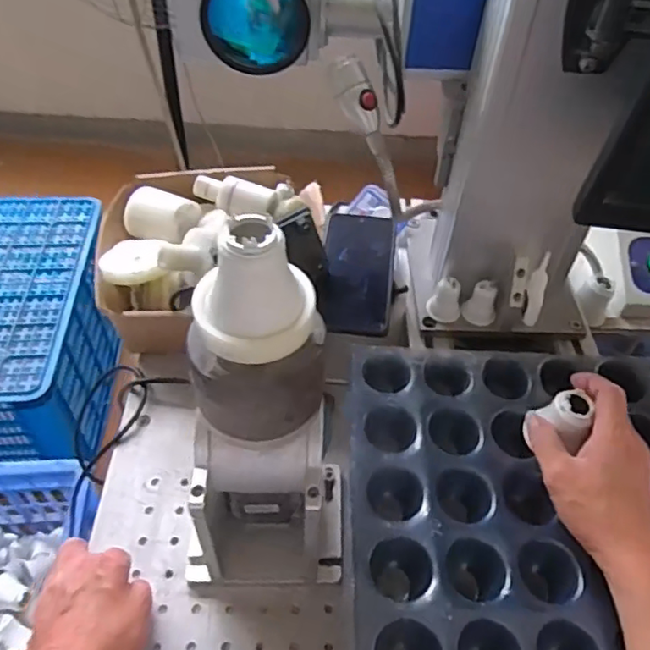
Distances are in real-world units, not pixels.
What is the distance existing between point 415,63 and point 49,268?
3.690ft

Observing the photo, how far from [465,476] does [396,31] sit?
35.2 centimetres

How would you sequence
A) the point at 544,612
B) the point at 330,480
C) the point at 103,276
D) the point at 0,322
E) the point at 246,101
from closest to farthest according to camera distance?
the point at 544,612 → the point at 330,480 → the point at 103,276 → the point at 0,322 → the point at 246,101

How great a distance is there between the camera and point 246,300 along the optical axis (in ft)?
0.955

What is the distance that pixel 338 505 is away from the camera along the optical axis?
1.677 ft

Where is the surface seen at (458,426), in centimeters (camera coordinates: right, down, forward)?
(11.3, 8.5, 50.7)

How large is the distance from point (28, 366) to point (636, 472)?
43.72 inches

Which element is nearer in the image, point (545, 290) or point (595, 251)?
point (545, 290)

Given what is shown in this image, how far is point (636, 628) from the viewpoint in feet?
1.235

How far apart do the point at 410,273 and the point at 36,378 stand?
858 mm

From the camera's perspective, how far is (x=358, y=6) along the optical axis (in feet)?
1.646

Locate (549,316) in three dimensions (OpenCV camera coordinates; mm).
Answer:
(222, -8, 580)

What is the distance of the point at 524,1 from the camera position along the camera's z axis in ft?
1.250

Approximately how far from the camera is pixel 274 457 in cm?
38.0

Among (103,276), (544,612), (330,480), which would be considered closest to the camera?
(544,612)

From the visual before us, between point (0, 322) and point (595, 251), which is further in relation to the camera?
point (0, 322)

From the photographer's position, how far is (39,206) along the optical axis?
1.509 m

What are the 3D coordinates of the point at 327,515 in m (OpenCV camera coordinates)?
(0.002, 0.157, 0.506)

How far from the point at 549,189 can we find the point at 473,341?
171 millimetres

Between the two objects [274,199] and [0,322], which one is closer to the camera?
[274,199]

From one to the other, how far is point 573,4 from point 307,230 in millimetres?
284

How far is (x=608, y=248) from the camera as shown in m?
0.678

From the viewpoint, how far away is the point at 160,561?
49.0 centimetres
